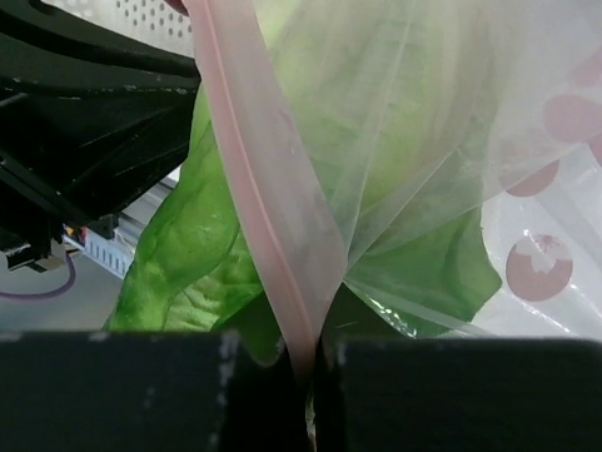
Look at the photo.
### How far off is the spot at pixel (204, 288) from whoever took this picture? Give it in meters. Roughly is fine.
About 0.13 meters.

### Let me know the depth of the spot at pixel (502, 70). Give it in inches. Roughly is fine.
About 11 inches.

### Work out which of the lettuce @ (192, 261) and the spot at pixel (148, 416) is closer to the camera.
The spot at pixel (148, 416).

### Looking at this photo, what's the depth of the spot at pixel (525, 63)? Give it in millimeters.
About 279 millimeters.

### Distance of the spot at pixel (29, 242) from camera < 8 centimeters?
No.

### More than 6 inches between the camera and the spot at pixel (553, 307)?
Yes.

